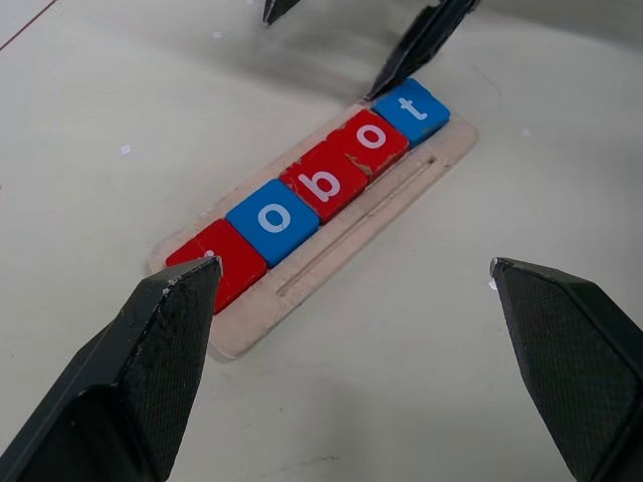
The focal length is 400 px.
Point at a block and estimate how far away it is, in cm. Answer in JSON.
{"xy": [275, 221], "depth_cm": 17.1}
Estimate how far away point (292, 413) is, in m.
0.148
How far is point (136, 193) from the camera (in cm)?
18.3
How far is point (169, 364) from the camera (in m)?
0.070
